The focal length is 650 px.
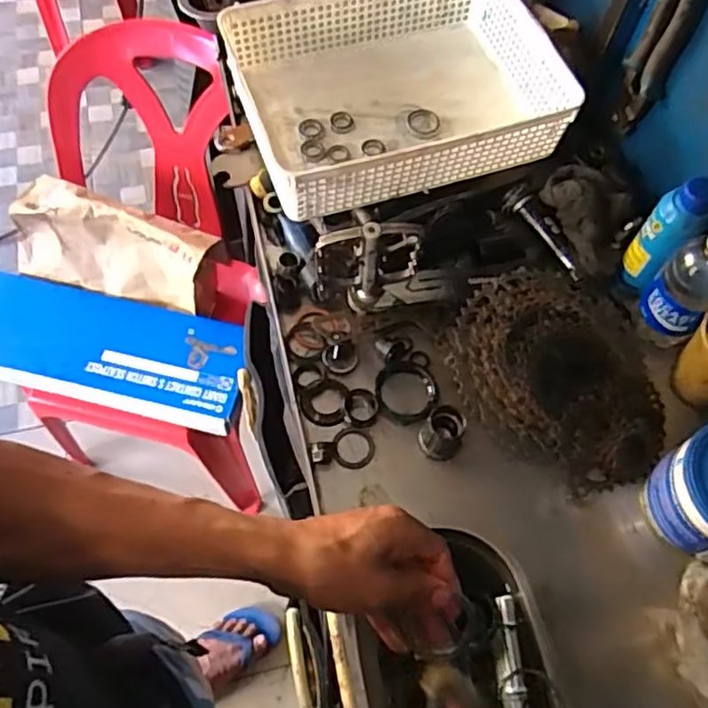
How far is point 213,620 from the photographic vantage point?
1307 mm

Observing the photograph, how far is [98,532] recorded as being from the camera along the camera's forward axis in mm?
409

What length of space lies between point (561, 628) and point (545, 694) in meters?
0.07

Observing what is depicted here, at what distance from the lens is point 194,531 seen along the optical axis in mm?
420

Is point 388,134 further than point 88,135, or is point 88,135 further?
point 88,135

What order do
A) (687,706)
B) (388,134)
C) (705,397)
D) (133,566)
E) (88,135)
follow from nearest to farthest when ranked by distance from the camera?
(133,566)
(687,706)
(705,397)
(388,134)
(88,135)

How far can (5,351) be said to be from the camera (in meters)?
1.03

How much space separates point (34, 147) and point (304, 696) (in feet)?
5.41

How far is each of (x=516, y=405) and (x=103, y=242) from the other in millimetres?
732

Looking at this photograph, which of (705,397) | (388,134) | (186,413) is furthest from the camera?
(186,413)

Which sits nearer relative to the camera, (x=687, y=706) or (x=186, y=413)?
(x=687, y=706)

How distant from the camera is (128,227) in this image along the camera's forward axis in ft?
3.31

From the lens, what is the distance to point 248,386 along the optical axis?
3.194 feet

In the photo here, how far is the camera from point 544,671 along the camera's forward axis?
512 millimetres

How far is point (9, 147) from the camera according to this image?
183.6 cm

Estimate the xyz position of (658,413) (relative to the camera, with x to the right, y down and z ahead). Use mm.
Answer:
(294, 57, 629)

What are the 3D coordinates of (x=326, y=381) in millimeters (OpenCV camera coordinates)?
(-27, 26, 637)

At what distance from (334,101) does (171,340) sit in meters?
0.49

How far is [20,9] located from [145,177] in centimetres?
86.6

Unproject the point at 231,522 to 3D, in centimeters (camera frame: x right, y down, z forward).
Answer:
(-7.8, 10.7, 42.1)

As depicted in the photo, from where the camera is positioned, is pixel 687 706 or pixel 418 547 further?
pixel 687 706

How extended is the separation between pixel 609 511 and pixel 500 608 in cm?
14.9

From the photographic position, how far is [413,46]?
78.1 centimetres
